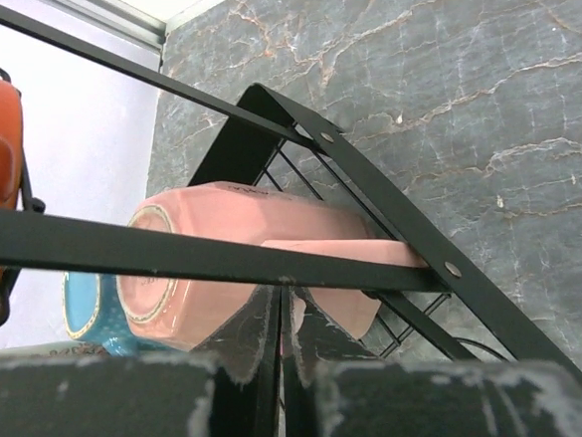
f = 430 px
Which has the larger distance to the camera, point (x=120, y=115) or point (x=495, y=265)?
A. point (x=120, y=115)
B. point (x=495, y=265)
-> A
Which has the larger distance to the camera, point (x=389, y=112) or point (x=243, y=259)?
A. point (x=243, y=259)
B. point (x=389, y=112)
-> B
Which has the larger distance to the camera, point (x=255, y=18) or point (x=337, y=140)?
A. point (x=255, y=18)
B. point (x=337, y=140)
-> A
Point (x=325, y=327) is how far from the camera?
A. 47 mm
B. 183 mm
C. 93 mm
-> C
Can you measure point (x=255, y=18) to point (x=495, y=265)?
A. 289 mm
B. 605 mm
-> A
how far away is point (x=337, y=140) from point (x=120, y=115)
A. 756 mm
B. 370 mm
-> B
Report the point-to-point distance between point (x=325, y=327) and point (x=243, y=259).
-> 25 mm
